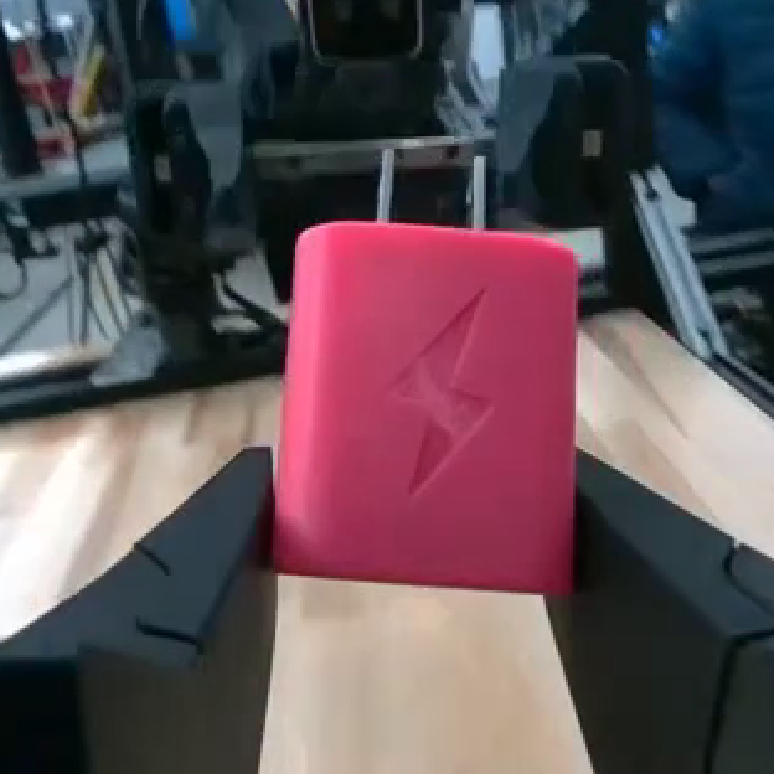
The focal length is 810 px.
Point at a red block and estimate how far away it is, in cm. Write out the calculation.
Pixel: (425, 489)
Edges: (420, 584), (445, 228)
Size in the image = sqrt((445 - 420)**2 + (584 - 228)**2) = 357 px
True size ~ 3.7 cm
Depth = focal length * true size / size in the image = 810 * 3.7 / 357 = 8.4 cm
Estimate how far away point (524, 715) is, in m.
0.29
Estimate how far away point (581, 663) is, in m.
0.09
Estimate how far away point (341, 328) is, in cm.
8.3
